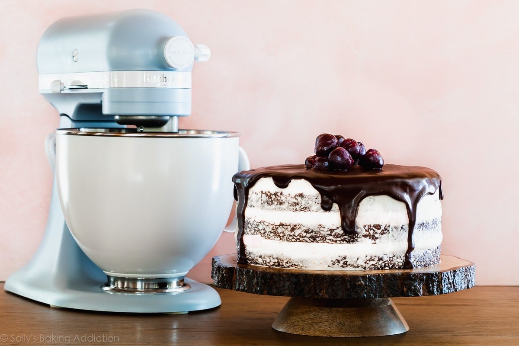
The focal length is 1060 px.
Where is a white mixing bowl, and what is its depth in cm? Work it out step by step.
Position in the image: (145, 195)
Opposite edges: (60, 195), (231, 197)
Apparent size = √((231 - 60)² + (197 - 195)²) = 171 px
Real size ≈ 20.5 cm
Depth = focal length · real size / apparent size = 1060 · 20.5 / 171 = 127.1 cm
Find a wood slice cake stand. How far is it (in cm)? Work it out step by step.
Position in the image: (344, 293)
Opposite edges: (215, 285), (472, 285)
Apparent size = 472 - 215 = 257 px
Real size ≈ 27.7 cm
Depth = focal length · real size / apparent size = 1060 · 27.7 / 257 = 114.2 cm
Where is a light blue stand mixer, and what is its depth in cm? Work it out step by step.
Position in the image: (110, 97)
Opposite edges: (96, 309), (123, 12)
Apparent size = √((123 - 96)² + (309 - 12)²) = 298 px
Real size ≈ 36.6 cm
Depth = focal length · real size / apparent size = 1060 · 36.6 / 298 = 130.2 cm
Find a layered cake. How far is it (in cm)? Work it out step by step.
Position in the image: (339, 215)
Opposite edges: (238, 215), (440, 215)
Apparent size = 440 - 238 = 202 px
Real size ≈ 21.6 cm
Depth = focal length · real size / apparent size = 1060 · 21.6 / 202 = 113.3 cm
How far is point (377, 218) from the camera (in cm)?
112.1
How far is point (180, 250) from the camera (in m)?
1.287
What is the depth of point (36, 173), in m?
1.515
